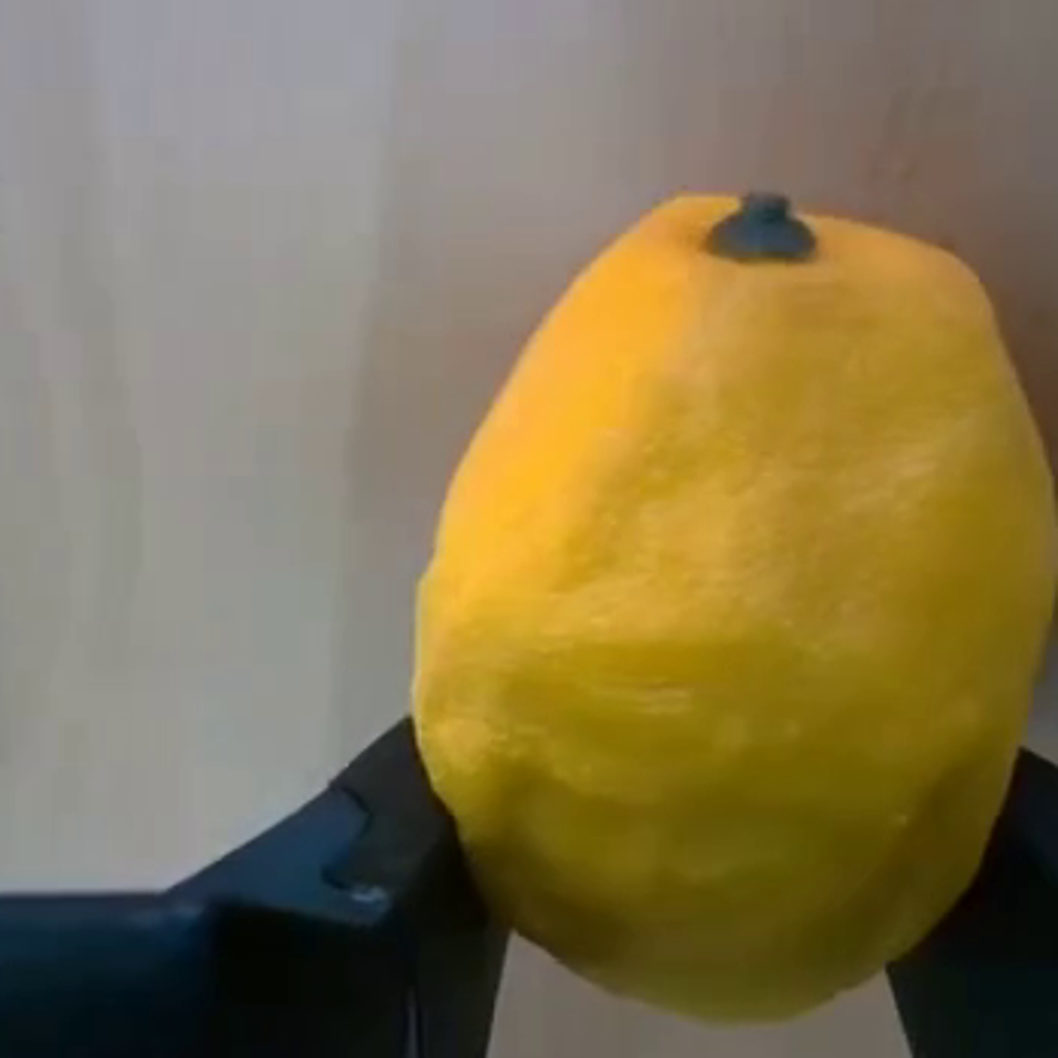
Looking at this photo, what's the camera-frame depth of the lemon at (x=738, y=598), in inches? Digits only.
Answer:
2.6
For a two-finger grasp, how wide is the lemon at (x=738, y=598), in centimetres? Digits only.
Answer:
4.6
